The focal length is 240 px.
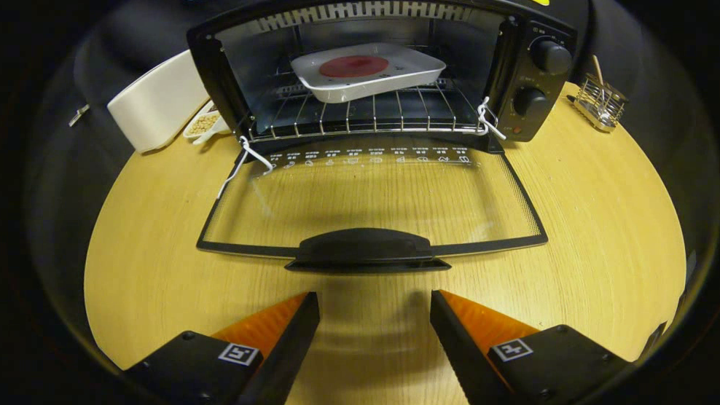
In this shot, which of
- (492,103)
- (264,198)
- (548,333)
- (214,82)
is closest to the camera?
(548,333)

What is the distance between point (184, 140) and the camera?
0.334 m

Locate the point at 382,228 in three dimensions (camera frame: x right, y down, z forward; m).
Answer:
(0.019, 0.025, 0.199)

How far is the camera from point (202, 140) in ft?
0.920

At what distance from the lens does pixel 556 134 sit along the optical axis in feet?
0.831

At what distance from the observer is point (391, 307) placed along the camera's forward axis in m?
0.160

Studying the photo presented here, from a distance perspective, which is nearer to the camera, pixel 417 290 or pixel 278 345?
pixel 278 345

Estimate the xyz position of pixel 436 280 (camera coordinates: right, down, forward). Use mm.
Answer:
(58, 69, 168)

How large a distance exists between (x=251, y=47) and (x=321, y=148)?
6.27 inches

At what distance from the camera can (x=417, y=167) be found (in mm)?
235

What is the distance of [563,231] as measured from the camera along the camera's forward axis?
0.561 feet

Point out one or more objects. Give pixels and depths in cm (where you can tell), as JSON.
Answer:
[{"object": "white tray", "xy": [369, 70]}, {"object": "toaster oven door", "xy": [373, 202], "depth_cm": 21.6}, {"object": "white box", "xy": [157, 100]}, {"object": "wooden table", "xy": [603, 235]}, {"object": "small wire holder", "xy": [600, 103]}]

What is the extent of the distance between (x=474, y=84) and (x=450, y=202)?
0.466ft

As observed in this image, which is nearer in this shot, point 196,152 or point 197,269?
point 197,269

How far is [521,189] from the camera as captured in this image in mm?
206

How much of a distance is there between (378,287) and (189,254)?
0.650ft

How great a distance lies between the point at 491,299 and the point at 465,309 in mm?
61

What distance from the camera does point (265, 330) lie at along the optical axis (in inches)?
3.79
